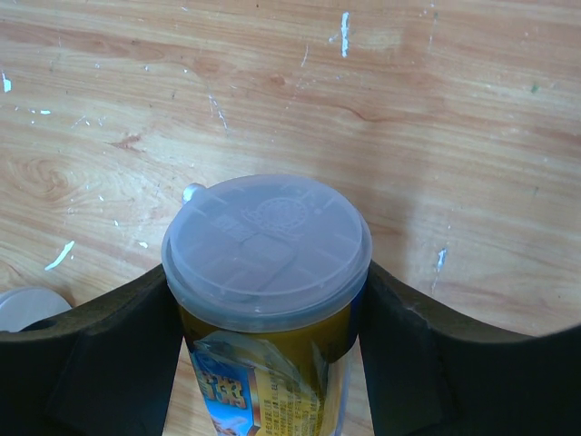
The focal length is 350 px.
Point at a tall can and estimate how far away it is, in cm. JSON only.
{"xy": [267, 253], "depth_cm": 10.2}
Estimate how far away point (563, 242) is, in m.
0.186
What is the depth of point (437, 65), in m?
0.198
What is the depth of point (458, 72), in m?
0.195
